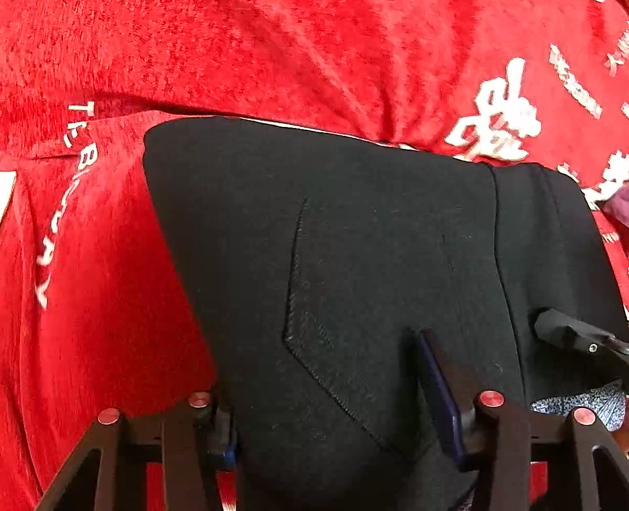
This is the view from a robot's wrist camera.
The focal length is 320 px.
How far off is point (448, 397) from whoever took this picture in millimeters? Leave out the unit.
77

What's the depth of point (158, 265) in this frame in millimeters? Leave out the unit.
221

Is point (267, 29) further back in the scene than point (613, 172)?
Nope.

